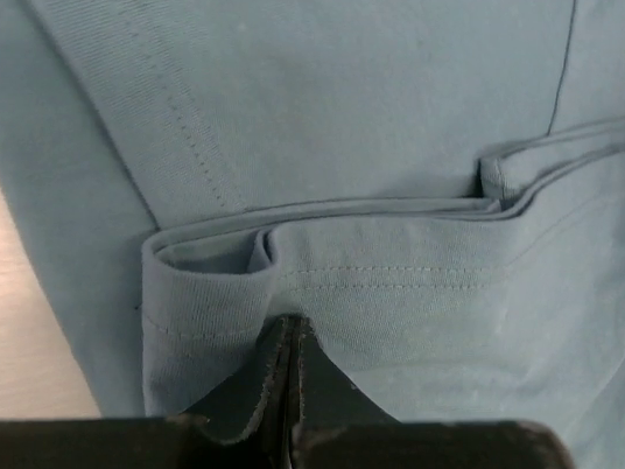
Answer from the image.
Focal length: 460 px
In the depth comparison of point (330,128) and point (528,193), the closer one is point (330,128).
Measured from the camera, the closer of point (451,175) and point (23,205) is point (23,205).
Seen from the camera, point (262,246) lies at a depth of 5.3 in.
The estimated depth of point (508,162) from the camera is 6.9 in.
